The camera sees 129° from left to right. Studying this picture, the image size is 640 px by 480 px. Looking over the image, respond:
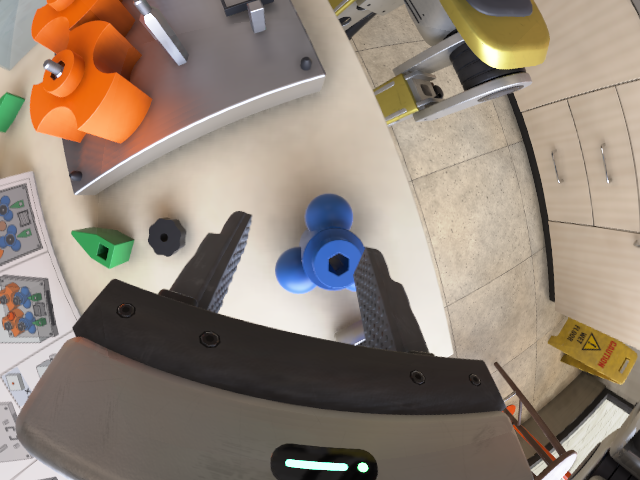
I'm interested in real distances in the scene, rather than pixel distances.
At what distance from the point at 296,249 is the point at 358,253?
6.1cm

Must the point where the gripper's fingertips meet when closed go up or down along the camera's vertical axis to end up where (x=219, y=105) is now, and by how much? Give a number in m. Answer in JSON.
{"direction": "up", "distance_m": 0.119}

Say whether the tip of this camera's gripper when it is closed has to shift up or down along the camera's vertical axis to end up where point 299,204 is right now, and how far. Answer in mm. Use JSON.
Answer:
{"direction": "up", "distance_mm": 38}

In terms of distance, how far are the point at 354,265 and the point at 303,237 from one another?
2.73 inches

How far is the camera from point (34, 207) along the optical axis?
22.2cm

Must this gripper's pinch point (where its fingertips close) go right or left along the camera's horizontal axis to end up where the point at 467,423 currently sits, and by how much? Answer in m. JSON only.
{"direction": "right", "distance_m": 0.043}

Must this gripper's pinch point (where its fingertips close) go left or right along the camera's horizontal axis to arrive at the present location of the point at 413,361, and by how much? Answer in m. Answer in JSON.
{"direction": "right", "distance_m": 0.033}

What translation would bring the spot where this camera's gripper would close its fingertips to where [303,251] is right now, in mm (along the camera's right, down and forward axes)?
(-5, 5, 64)

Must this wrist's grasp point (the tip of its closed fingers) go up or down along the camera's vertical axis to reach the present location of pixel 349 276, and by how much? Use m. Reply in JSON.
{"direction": "down", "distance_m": 0.023}

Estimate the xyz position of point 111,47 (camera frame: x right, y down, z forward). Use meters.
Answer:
(-0.175, -0.162, 0.153)

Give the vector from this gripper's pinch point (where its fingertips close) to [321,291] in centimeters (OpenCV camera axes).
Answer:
(0.9, 5.0, 13.6)

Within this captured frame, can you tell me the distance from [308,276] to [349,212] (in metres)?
0.063

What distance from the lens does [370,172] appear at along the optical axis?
27.8 centimetres

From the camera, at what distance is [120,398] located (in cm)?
3.5

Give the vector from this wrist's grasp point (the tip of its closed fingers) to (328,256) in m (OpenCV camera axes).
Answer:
(0.014, 0.008, 0.047)

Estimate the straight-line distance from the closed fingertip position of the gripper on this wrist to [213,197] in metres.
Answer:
0.154

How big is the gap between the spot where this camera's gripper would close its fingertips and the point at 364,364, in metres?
0.096

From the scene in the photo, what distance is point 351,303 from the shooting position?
29.4cm

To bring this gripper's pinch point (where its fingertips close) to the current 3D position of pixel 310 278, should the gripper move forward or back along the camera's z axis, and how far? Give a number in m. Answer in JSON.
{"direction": "forward", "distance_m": 0.065}

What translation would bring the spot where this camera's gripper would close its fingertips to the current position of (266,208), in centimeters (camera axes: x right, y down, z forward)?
(-4.4, -3.4, 11.8)
